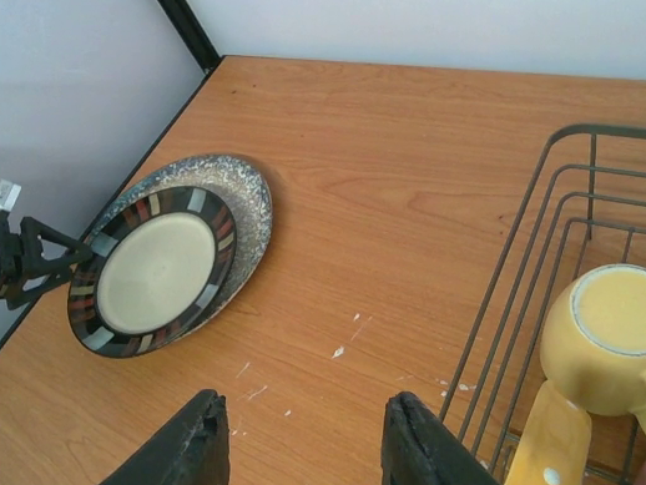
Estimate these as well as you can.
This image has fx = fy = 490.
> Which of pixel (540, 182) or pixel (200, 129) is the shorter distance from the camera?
Pixel (540, 182).
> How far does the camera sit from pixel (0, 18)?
0.585 m.
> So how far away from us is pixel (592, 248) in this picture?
0.430 m.
